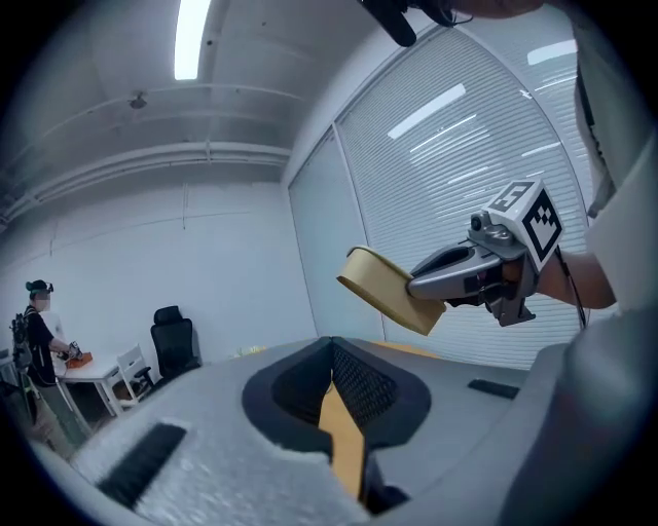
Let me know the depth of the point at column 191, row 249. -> 146.8 centimeters
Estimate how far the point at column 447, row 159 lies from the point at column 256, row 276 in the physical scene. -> 202.8 centimeters
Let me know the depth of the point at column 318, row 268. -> 160.3 centimeters
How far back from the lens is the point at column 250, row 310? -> 170.9 centimeters
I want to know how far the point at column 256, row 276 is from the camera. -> 180.1 centimeters
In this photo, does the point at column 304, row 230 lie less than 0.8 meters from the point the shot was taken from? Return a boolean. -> False
